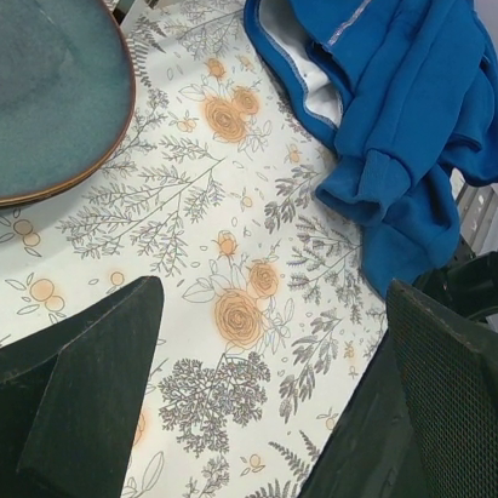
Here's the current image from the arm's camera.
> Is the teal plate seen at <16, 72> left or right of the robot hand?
Left.
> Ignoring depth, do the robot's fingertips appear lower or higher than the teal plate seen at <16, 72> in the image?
Lower.
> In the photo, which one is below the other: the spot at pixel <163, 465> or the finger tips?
The spot at pixel <163, 465>.
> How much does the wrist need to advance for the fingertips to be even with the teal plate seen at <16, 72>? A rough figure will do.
16 centimetres.
